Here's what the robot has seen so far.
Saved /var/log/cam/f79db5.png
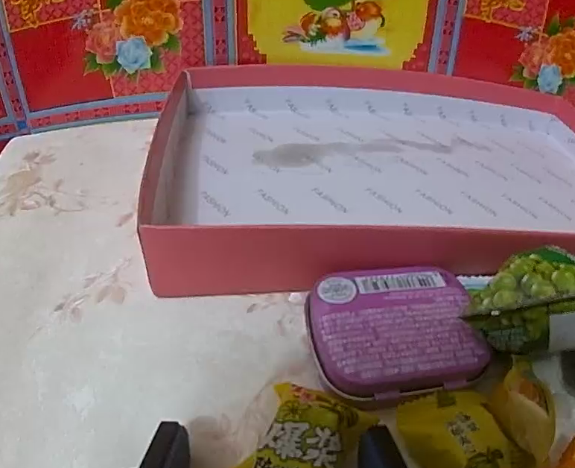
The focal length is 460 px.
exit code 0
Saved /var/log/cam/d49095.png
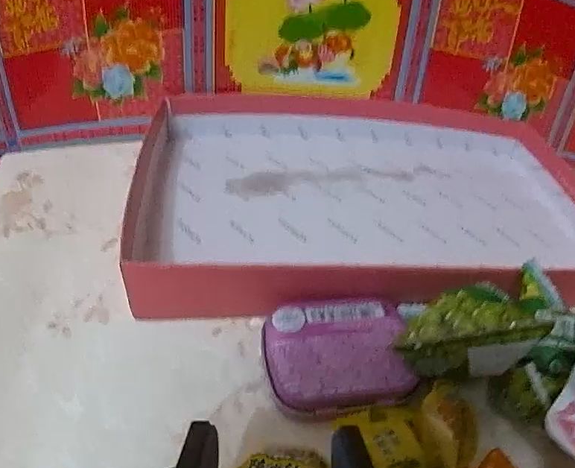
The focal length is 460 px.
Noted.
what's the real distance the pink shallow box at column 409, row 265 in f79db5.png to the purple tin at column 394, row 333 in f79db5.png about 36 millimeters
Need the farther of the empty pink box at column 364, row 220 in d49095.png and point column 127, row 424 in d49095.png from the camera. the empty pink box at column 364, row 220 in d49095.png
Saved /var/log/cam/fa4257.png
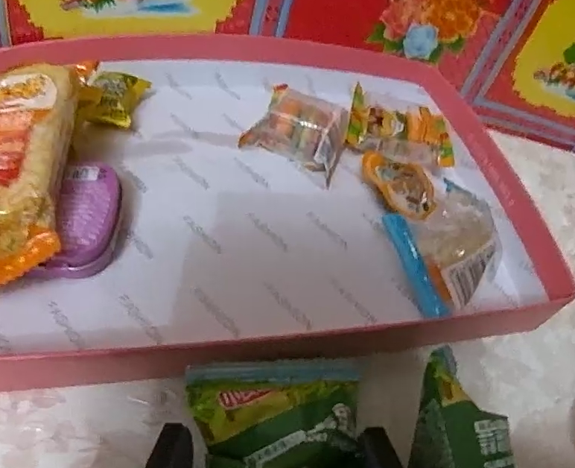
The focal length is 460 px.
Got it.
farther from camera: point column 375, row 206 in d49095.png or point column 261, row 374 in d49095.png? point column 375, row 206 in d49095.png
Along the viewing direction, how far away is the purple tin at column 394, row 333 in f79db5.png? about 133 millimeters
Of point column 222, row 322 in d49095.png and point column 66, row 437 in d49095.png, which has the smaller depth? point column 66, row 437 in d49095.png
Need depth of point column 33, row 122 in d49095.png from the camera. about 296 millimeters
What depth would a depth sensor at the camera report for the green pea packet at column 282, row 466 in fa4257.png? about 98 millimeters
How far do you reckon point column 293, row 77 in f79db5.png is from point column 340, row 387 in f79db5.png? about 219 millimeters
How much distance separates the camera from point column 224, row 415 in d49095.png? about 154 millimeters
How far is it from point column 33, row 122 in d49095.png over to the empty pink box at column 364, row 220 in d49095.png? about 246 millimeters
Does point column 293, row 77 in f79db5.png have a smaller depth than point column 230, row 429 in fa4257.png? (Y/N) N
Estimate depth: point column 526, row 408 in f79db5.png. about 100 millimeters
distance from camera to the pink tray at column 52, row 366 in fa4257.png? about 110 millimeters
